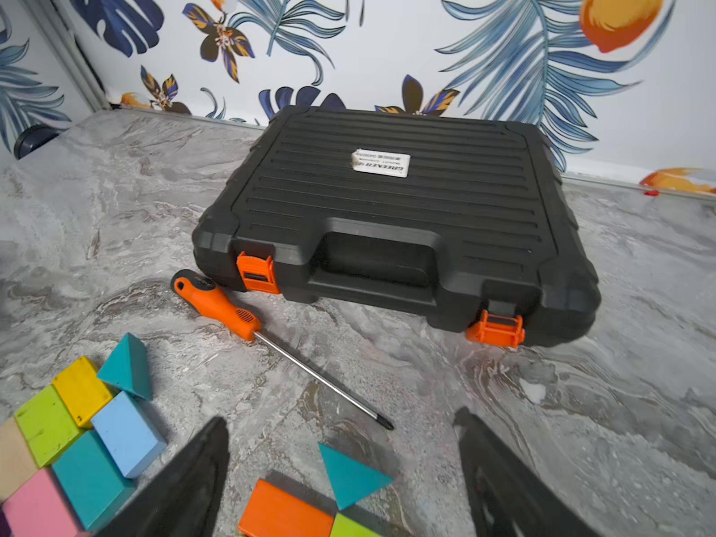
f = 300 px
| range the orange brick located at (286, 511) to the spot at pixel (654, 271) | 44.4 cm |
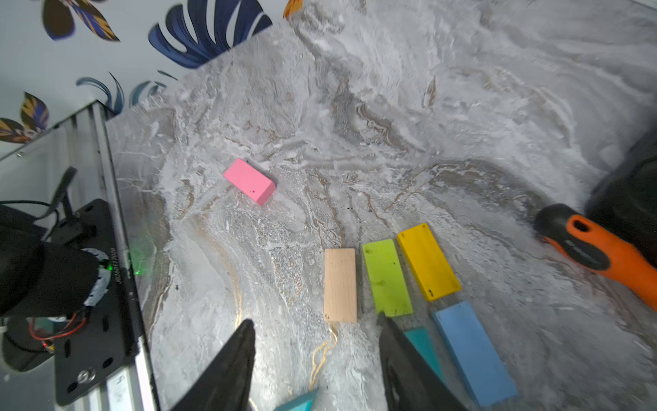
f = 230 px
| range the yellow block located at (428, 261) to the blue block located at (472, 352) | 6.8 cm |
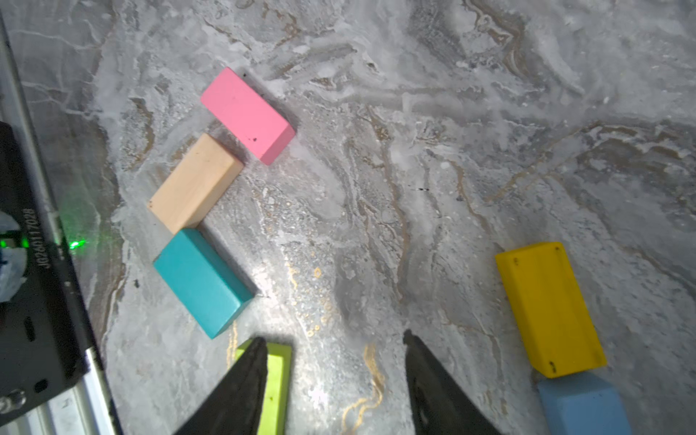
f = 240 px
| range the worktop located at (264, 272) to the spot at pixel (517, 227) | 15.6 cm |
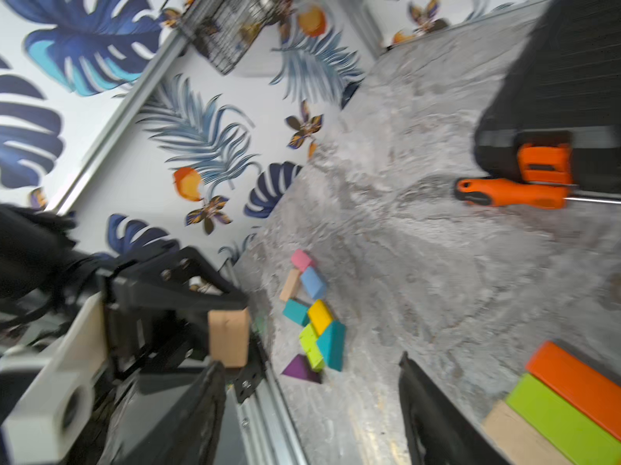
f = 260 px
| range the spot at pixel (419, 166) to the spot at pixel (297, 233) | 28.6 cm |
